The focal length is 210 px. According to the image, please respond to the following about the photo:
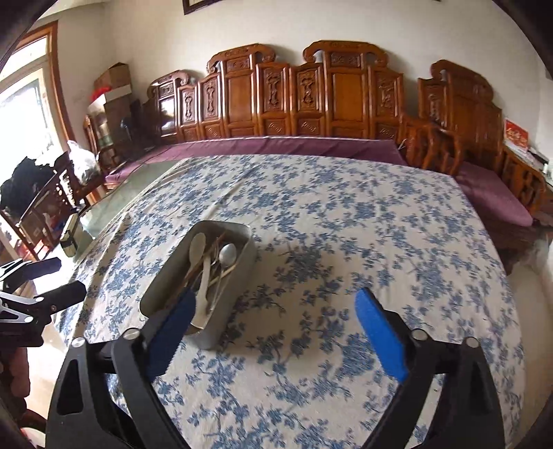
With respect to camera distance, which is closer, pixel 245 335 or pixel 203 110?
pixel 245 335

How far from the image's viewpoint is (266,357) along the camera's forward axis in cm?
24.2

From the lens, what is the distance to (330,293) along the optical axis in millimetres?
305

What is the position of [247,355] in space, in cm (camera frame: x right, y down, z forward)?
(-3.6, 16.1, 24.6)

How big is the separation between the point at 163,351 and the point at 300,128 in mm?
1365

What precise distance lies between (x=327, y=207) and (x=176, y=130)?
1.601 metres

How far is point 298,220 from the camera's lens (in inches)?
17.23

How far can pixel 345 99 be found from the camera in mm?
1038

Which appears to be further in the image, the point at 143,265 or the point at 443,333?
the point at 143,265

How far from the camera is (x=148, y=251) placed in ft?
1.365

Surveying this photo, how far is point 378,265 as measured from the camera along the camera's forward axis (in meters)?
0.329

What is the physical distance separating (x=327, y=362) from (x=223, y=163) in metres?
0.691

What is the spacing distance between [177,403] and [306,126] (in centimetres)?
138.5

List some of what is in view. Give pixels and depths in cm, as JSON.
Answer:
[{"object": "tray", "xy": [238, 276], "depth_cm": 30.7}]

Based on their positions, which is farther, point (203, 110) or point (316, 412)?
point (203, 110)

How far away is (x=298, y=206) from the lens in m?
0.474

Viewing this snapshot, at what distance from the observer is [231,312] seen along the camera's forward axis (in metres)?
0.292

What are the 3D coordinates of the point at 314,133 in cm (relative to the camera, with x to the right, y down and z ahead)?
(24.1, -62.0, 121.2)
